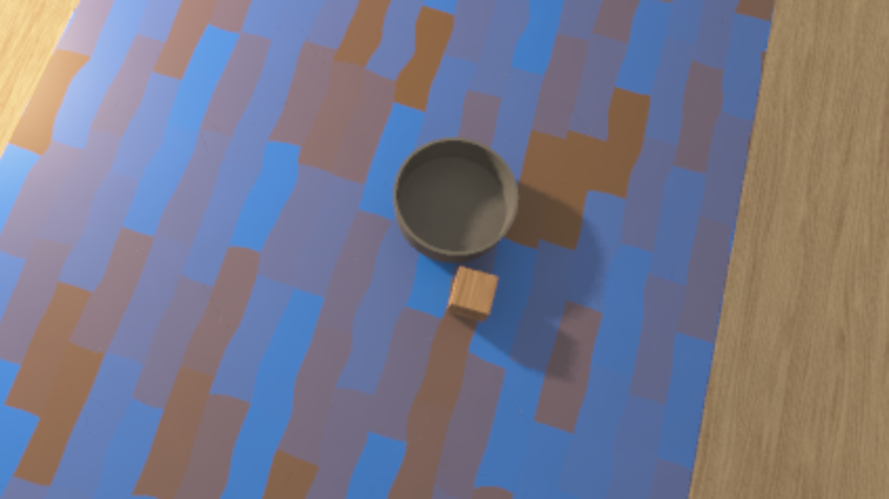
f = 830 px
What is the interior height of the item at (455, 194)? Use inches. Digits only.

1.4

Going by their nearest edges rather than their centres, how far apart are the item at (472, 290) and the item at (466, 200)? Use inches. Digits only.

0.4

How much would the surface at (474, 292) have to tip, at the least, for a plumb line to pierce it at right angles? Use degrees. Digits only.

0

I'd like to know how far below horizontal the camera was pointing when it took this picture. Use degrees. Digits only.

73

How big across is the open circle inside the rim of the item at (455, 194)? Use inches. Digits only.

4.4

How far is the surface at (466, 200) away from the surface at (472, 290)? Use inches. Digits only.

4.0

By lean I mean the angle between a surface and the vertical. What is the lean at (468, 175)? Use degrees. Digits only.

89

